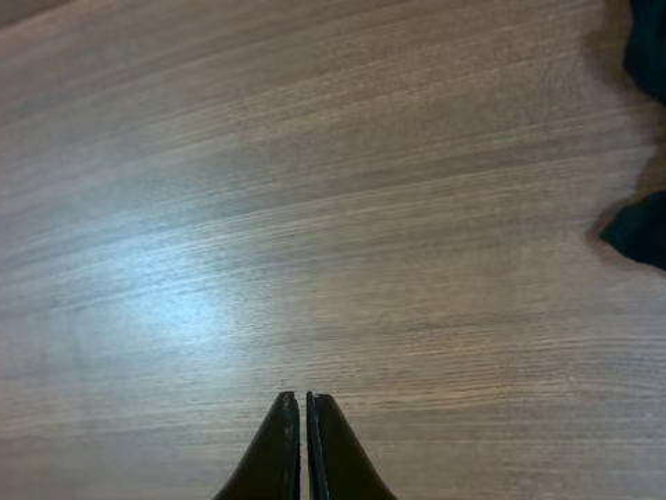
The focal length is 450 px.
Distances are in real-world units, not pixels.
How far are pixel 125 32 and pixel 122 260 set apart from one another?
19.9cm

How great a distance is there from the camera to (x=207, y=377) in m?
0.337

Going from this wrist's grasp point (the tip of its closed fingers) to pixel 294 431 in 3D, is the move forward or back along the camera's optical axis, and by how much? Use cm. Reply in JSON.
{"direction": "back", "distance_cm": 2.0}

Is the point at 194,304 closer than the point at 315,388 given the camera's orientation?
No

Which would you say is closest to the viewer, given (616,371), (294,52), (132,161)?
(616,371)

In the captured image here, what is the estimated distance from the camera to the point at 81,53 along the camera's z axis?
15.39 inches

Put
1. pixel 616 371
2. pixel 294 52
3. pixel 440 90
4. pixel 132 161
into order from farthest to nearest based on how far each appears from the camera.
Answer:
pixel 132 161 → pixel 294 52 → pixel 440 90 → pixel 616 371

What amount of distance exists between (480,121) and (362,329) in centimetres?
16.2

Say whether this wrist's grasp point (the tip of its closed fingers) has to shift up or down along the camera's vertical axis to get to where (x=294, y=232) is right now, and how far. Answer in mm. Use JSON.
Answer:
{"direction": "up", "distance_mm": 47}

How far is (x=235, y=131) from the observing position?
349mm

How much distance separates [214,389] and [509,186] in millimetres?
254

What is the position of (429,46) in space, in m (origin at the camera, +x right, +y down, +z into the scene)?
(0.068, -0.143, 0.319)

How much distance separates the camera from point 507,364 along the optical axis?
29.0cm

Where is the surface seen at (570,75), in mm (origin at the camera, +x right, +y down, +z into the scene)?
(154, -113, 296)

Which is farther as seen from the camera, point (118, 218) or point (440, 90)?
point (118, 218)

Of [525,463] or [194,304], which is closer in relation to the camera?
[525,463]

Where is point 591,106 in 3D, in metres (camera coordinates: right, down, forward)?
(0.164, -0.091, 0.292)

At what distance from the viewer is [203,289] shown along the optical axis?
0.344m

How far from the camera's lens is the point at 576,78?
0.295 metres

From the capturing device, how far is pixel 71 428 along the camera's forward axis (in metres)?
0.361

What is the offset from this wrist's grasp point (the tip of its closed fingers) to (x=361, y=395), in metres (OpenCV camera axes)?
(0.024, 0.065, 0.215)

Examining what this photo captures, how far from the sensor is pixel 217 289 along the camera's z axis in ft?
1.118

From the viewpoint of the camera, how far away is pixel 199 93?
0.359 metres

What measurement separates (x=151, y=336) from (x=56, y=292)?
0.104 meters

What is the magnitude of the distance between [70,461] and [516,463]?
13.44 inches

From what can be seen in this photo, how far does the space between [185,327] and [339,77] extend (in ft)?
0.730

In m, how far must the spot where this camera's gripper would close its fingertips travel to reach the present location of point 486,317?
0.226
